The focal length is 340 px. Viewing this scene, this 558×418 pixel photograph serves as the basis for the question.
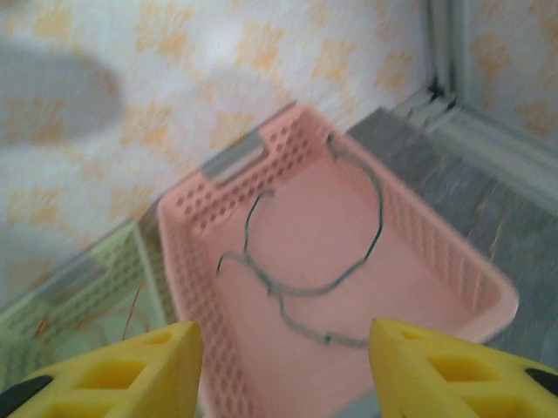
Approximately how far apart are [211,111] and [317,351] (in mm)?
265

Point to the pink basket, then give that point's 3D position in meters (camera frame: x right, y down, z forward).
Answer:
(218,165), at (-0.074, -0.047, 0.396)

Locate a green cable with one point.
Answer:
(305, 292)

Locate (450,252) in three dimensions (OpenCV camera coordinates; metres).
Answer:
(0.119, 0.033, 0.241)

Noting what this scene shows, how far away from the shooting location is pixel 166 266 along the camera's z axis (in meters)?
0.322

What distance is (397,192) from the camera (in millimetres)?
276

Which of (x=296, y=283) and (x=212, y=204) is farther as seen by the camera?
(x=212, y=204)

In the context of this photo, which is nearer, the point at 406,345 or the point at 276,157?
the point at 406,345

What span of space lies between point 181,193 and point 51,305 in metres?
0.203

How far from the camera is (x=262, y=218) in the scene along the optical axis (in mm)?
419

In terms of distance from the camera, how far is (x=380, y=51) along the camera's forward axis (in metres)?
0.415

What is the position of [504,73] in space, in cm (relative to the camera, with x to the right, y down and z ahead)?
(25.6, -15.3, 39.0)

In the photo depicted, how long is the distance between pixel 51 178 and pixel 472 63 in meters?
0.500

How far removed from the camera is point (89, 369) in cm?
6.8

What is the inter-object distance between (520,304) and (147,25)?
38.7 centimetres

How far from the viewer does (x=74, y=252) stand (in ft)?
1.303

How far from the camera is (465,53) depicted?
41.9cm

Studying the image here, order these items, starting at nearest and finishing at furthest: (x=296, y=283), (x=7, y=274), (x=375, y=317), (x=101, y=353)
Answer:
(x=101, y=353) < (x=375, y=317) < (x=296, y=283) < (x=7, y=274)

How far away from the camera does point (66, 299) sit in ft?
1.318
